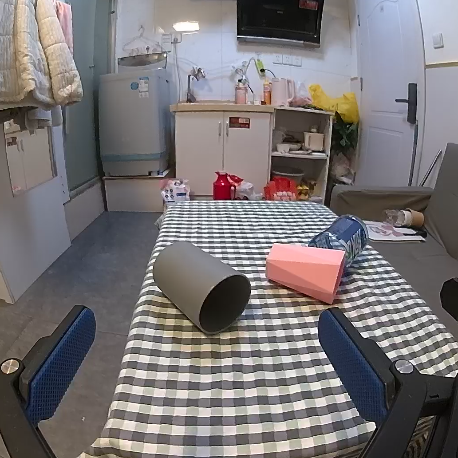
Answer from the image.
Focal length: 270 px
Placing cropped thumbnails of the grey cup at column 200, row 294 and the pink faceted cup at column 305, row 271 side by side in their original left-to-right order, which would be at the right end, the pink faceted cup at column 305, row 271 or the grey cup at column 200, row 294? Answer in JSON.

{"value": "the pink faceted cup"}

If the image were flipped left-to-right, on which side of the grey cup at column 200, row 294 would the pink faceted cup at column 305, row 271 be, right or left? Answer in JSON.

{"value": "left"}

